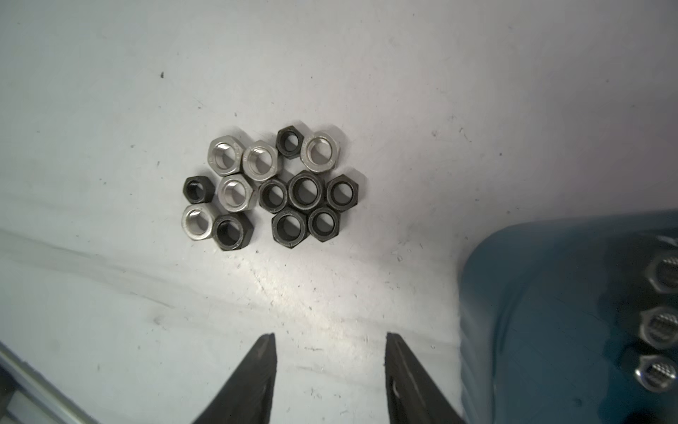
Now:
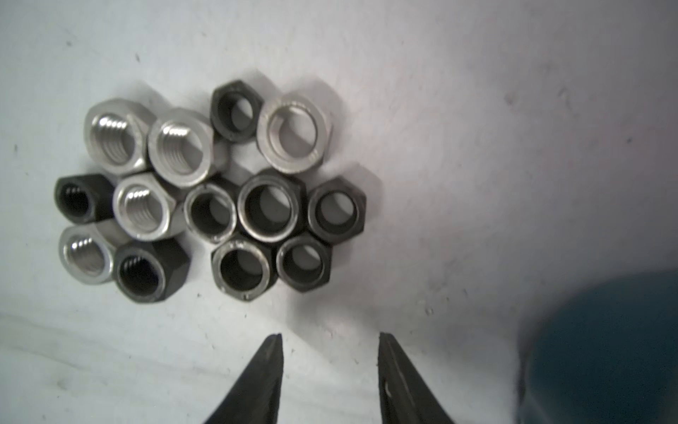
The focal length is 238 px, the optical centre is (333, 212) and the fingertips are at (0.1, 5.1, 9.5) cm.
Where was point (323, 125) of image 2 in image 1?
[335, 148]
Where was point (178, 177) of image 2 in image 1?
[256, 176]
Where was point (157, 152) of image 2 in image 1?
[246, 163]
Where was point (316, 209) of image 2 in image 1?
[331, 192]
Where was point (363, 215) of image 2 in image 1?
[357, 196]
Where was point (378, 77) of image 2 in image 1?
[364, 123]
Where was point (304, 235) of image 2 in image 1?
[324, 206]
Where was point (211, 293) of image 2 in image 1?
[265, 249]
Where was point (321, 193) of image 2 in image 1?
[334, 182]
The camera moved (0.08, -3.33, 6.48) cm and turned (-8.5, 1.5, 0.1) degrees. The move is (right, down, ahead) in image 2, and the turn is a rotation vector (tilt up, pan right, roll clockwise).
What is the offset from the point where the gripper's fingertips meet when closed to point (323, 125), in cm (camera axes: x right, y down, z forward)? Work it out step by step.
Match in image 1: (335, 148)
Lens distortion: small, but non-square pixels can throw off triangulation
Depth ~ 7.8 cm
Right of the camera ~ -0.3 cm
Down from the camera ~ -2.6 cm
Offset = (right, down, depth) - fingertips = (-0.3, -2.6, 7.8) - (0.1, 5.1, 9.5) = (-0.4, -7.7, -1.7) cm
Is that point where the fingertips would close? no
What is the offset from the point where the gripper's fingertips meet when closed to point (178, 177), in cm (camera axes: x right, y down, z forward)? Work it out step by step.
Match in image 1: (256, 176)
Lens distortion: small
Corrected for the turn = (256, 176) rotated by (8.5, -1.5, -0.1) degrees = (246, 138)
Parallax in x = 246 - 178 = 68 px
Pixels from centre = 246 - 333 = -87 px
Depth = (focal length * move right - pixels from centre * move ahead) / parallax = (238 * 0.08 - (-87) * 6.48) / 68 = (19.04 - (-563.76)) / 68 = 582.8 / 68 = 8.6 cm
Right of the camera = (x - centre x) * depth / focal length = (178 - 333) * 8.6 / 238 = -5.6 cm
Down from the camera = (y - centre y) * depth / focal length = (177 - 212) * 8.6 / 238 = -1.3 cm
Offset = (right, down, depth) - fingertips = (-5.6, -1.3, 8.6) - (0.1, 5.1, 9.5) = (-5.7, -6.4, -0.9) cm
Is that point where the fingertips would close? no
